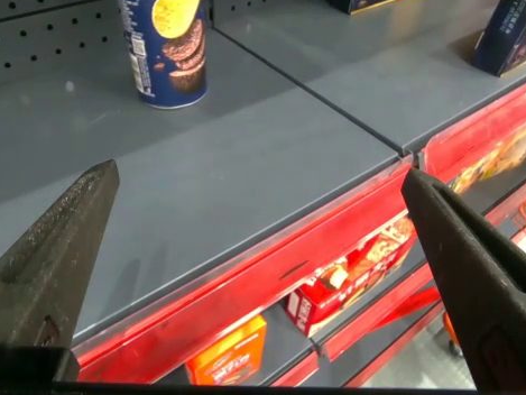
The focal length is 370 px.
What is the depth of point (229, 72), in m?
0.329
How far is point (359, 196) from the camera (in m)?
0.253
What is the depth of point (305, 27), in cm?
39.4
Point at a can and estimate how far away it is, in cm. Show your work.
Location: (162, 14)
Endpoints: (129, 50), (204, 48)
Span in pixels = sqrt((204 - 129)**2 + (50 - 48)**2) = 75 px
Actual span ~ 5.5 cm
Depth = focal length * actual span / span in pixels = 370 * 5.5 / 75 = 27.1 cm
